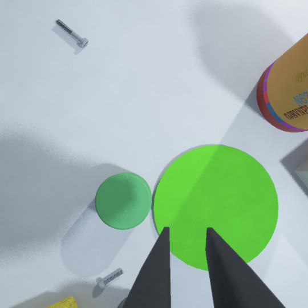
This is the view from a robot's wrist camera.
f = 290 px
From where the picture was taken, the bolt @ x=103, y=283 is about 224 millimeters away.
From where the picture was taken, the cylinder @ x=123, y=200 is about 200 millimeters away.
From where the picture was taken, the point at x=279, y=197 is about 231 millimeters away.
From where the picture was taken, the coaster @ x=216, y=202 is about 227 millimeters away.
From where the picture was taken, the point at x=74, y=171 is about 232 millimeters away.
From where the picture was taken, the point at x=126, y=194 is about 200 millimeters away.
